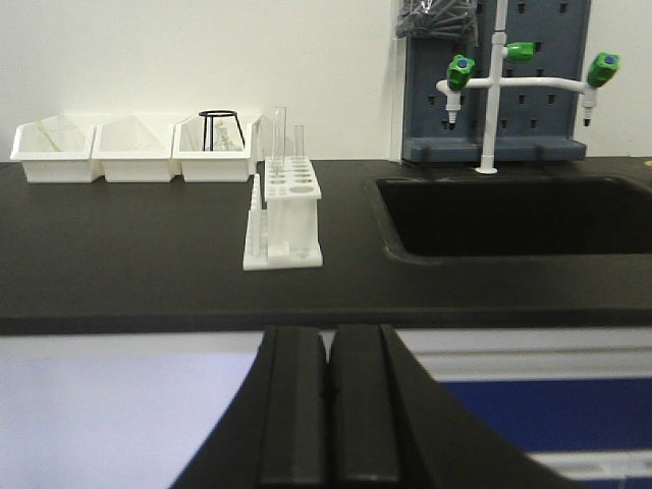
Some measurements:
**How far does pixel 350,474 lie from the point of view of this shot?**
77 mm

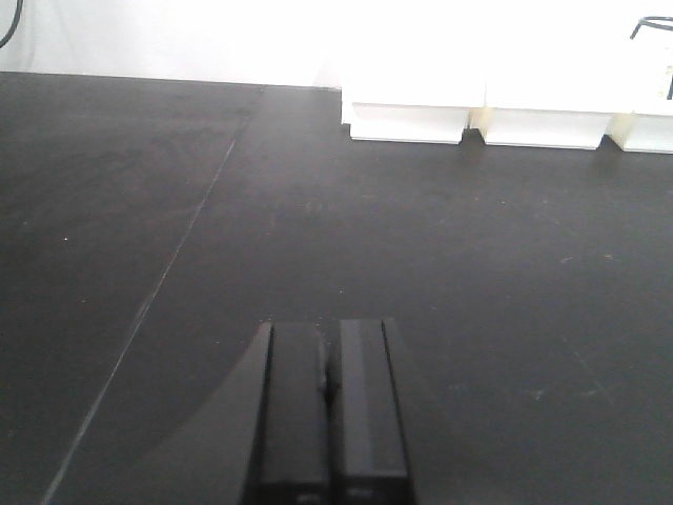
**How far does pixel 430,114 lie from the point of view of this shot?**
589 mm

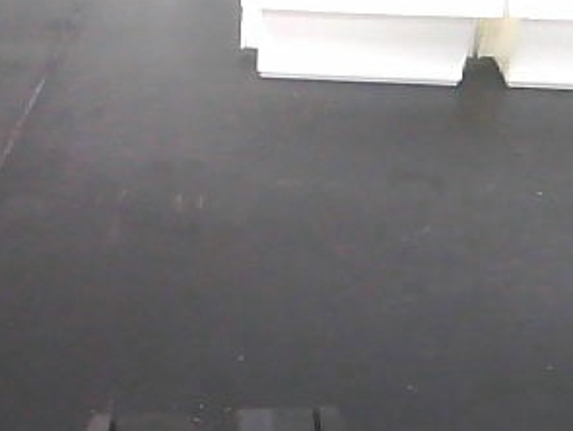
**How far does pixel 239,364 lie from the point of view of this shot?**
364 mm

